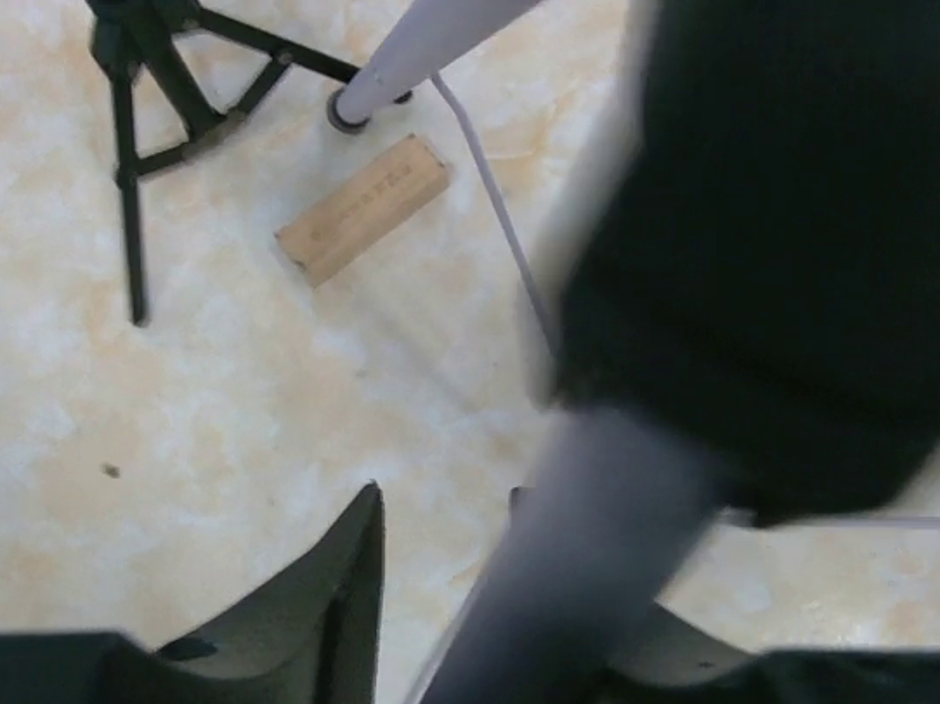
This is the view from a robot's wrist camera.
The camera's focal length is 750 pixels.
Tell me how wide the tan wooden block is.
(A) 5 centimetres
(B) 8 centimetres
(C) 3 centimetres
C
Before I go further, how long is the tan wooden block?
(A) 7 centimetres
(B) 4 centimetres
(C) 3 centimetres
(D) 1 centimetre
A
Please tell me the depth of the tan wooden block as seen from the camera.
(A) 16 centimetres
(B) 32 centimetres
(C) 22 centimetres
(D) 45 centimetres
B
